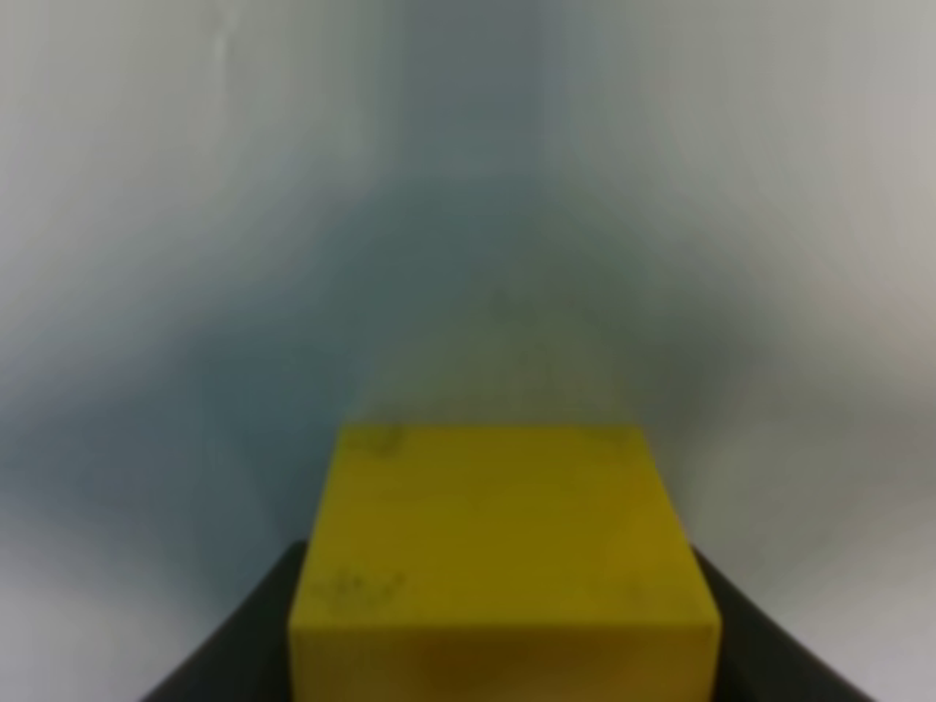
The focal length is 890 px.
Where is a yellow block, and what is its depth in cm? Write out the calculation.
Location: (492, 563)
Edges: (306, 563), (695, 563)
Size in pixels = 695 - 306 = 389 px
True size ≈ 4.3 cm
Distance from the camera = focal length * true size / size in pixels = 890 * 4.3 / 389 = 9.8 cm
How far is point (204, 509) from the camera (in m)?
0.132
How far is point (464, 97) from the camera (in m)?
0.109
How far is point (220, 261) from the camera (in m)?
0.117
